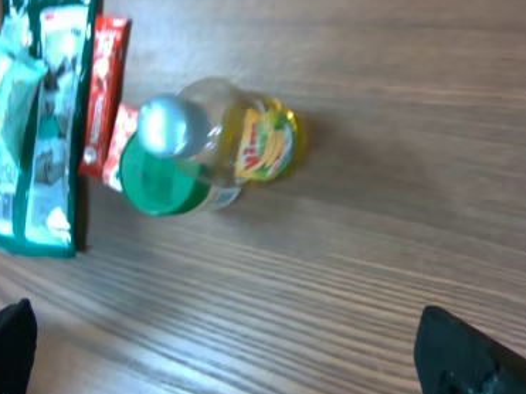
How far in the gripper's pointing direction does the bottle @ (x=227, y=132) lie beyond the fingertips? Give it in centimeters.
16.1 cm
